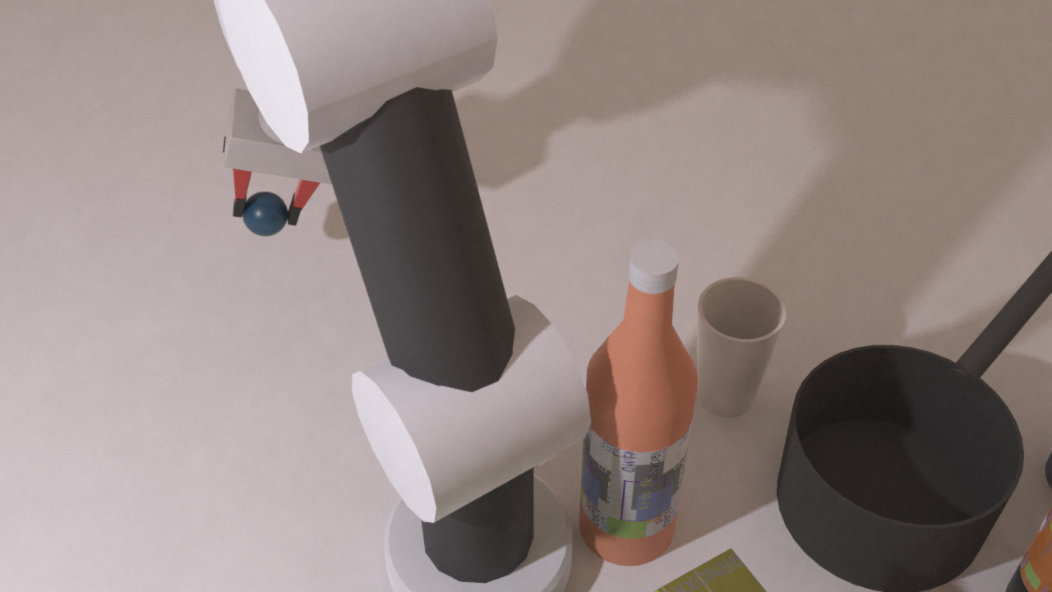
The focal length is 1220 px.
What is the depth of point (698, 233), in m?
1.191
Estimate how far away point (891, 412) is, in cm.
101.9
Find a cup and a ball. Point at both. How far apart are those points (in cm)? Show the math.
Cup: at (731, 358), depth ≈ 96.8 cm
Ball: at (265, 214), depth ≈ 105.3 cm
Gap in the image plane ≈ 40.8 cm
Depth gap = 105.3 - 96.8 = 8.5 cm
Straight-line distance = sqrt(gap in the image plane^2 + depth gap^2) = sqrt(40.8^2 + 8.5^2) = 41.7 cm
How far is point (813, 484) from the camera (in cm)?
89.1
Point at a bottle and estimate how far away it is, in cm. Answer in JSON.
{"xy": [638, 419], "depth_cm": 80.4}
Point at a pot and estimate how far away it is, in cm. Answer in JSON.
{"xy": [904, 456], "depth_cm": 100.4}
